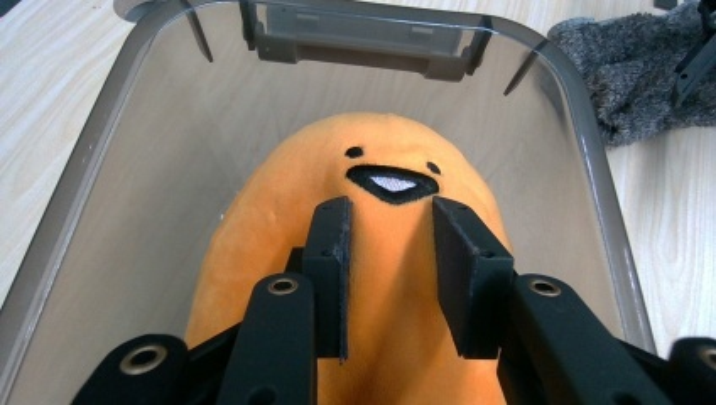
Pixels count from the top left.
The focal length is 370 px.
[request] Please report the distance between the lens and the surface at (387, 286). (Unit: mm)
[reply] about 94 mm
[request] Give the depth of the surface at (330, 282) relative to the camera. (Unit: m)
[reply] about 0.075 m
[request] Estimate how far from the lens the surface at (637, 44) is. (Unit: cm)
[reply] about 28.9 cm
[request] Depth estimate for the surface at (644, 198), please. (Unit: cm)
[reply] about 26.8 cm
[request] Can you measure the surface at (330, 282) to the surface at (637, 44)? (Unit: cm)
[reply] about 34.3 cm
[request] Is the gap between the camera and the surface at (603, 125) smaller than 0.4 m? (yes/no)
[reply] yes
